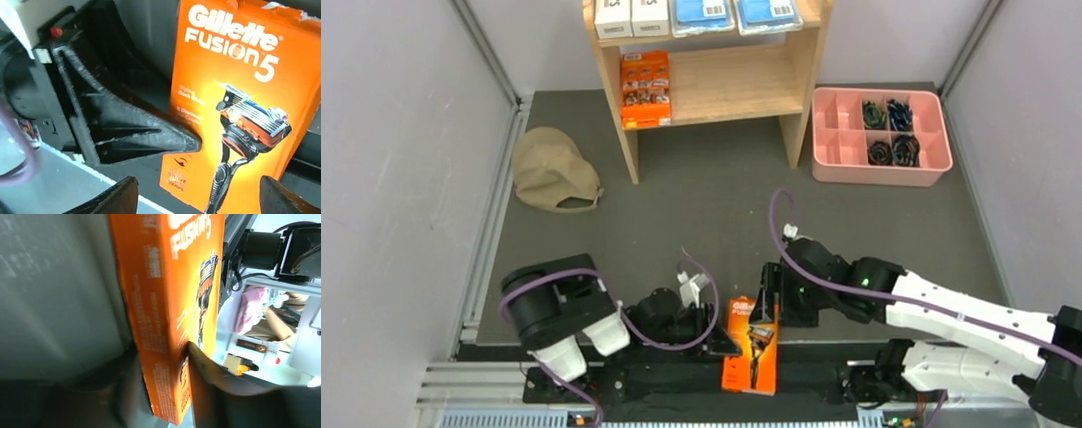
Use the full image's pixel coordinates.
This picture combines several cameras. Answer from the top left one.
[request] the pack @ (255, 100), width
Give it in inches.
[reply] 3.9 inches
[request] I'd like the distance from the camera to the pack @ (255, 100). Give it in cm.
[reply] 19.0 centimeters
